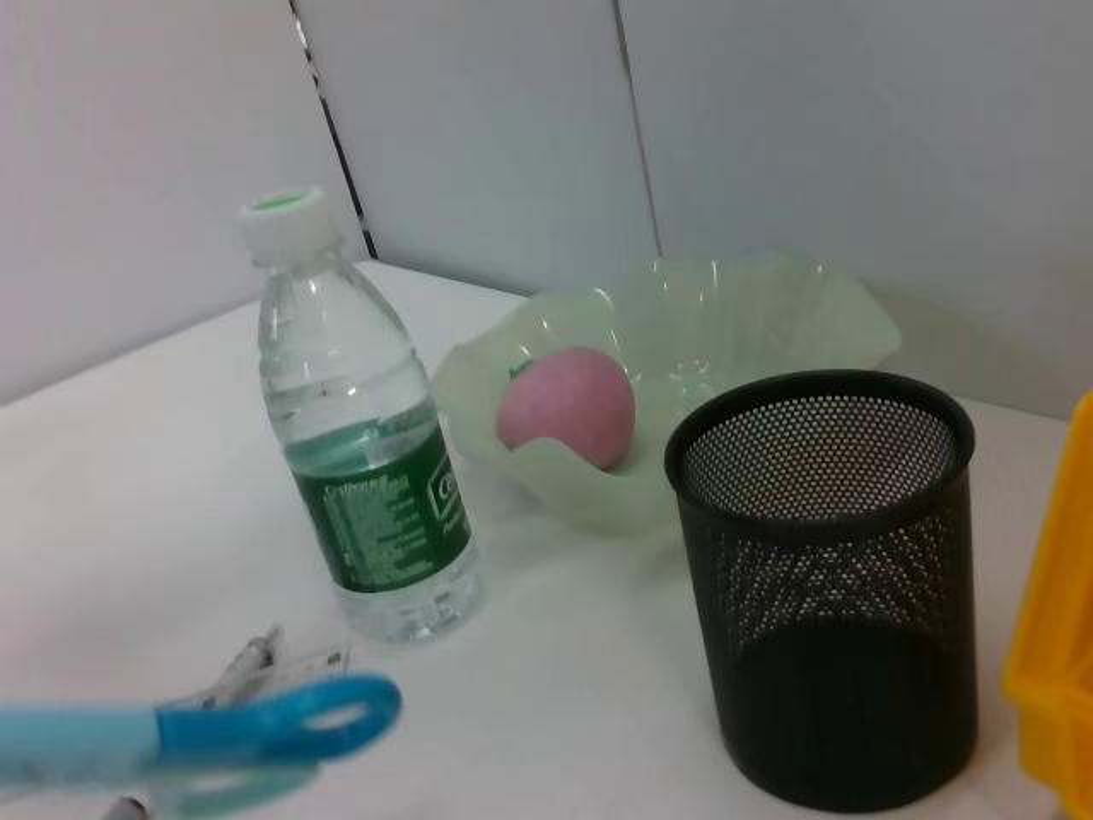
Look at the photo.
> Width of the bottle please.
2.3 inches
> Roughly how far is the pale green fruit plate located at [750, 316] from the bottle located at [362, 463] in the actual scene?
9.7 inches
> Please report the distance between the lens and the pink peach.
18.3 inches
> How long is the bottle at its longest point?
7.0 inches
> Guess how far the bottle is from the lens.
14.8 inches
